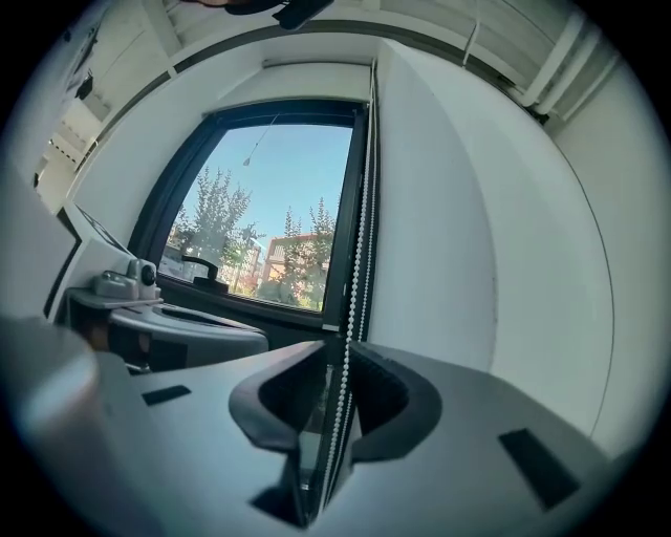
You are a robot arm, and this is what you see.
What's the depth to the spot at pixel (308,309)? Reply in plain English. Estimated at 33.3 cm.
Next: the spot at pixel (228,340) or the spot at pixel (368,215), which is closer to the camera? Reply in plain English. Pretty sure it's the spot at pixel (228,340).
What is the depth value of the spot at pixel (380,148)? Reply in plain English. Estimated at 35.9 cm.
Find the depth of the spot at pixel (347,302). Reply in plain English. Estimated at 31.3 cm.
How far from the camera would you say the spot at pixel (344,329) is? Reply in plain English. It's 30.0 cm away.
